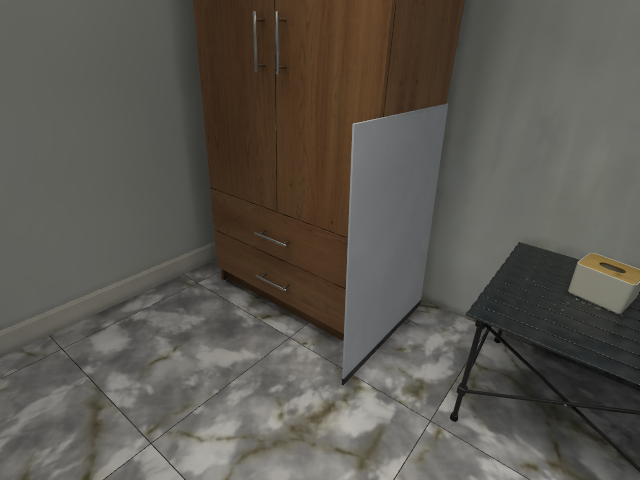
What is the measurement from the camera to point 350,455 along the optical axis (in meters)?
1.12

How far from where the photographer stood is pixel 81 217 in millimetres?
1484

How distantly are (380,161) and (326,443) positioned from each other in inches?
33.31

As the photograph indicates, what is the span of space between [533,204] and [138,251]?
63.50 inches

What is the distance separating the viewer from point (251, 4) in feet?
4.00

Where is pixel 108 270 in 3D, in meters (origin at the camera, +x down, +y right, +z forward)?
(0.129, -0.892, 1.636)

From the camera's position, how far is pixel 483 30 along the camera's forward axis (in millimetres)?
1306

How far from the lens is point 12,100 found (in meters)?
1.21

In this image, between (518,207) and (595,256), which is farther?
(518,207)

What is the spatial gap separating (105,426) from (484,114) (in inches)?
63.48

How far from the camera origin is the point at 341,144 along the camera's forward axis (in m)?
1.19

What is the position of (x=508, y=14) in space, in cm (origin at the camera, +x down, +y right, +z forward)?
(-72.5, 60.6, 124.8)

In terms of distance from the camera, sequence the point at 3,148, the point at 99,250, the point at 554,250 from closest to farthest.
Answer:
the point at 3,148 → the point at 554,250 → the point at 99,250

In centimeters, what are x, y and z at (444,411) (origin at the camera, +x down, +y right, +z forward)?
(56.0, 40.7, 126.8)

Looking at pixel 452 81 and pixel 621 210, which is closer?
pixel 621 210

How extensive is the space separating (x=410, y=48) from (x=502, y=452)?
3.939ft

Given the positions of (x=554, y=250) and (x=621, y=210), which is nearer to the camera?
(x=621, y=210)

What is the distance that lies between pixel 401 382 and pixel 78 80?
5.042ft

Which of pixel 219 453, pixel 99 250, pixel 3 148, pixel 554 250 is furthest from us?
pixel 99 250

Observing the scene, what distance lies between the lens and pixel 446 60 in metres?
1.30

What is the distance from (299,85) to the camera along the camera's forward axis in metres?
1.21

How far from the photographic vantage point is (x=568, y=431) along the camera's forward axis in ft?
4.00

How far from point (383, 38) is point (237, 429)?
1182 millimetres
